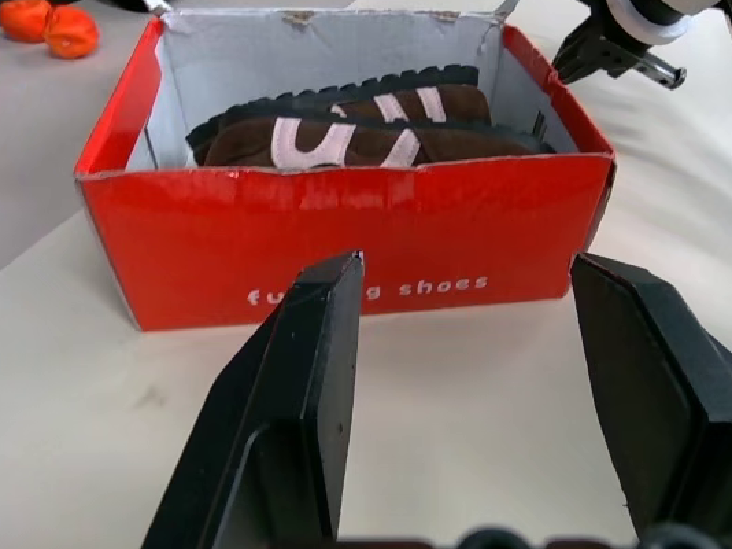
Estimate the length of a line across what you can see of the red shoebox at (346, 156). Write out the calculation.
True span: about 19.4 cm
Edges: (76, 177), (603, 137)
Apparent span = sqrt((603 - 76)^2 + (177 - 137)^2) = 529 px
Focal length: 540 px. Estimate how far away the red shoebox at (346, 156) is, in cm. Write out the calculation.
Distance = focal length * true span / apparent span = 540 * 19.4 / 529 = 19.8 cm
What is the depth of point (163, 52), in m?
0.274
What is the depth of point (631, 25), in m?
0.327
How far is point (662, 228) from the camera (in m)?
0.307
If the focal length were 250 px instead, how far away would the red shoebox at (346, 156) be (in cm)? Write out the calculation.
Distance = focal length * true span / apparent span = 250 * 19.4 / 529 = 9.2 cm
